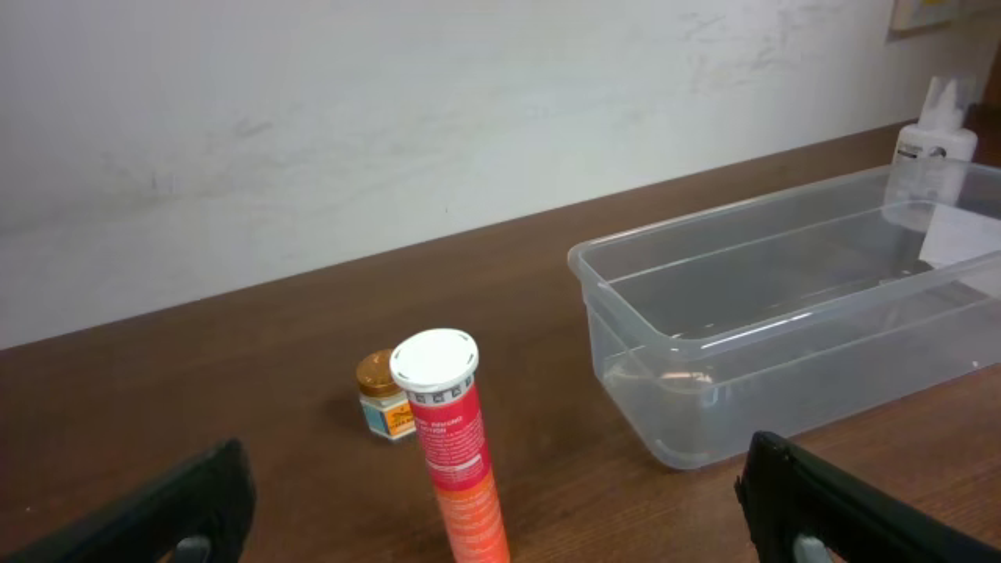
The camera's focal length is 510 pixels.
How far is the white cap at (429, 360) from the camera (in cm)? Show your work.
True span ≈ 3.1 cm
Edges: (393, 373), (476, 346)
Apparent span = √((476 - 393)² + (373 - 346)²) = 87 px
Depth = focal length · true span / apparent span = 510 · 3.1 / 87 = 18.2 cm
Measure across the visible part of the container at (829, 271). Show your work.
True span ≈ 15.7 cm
Edges: (777, 194), (834, 419)
Apparent span = √((834 - 777)² + (419 - 194)²) = 232 px
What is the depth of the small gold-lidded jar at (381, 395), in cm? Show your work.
True span ≈ 5.8 cm
Edges: (369, 356), (396, 438)
Apparent span = √((396 - 369)² + (438 - 356)²) = 86 px
Depth = focal length · true span / apparent span = 510 · 5.8 / 86 = 34.4 cm
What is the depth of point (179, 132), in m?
0.51
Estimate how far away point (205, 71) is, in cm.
49.6
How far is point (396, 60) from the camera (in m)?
0.55
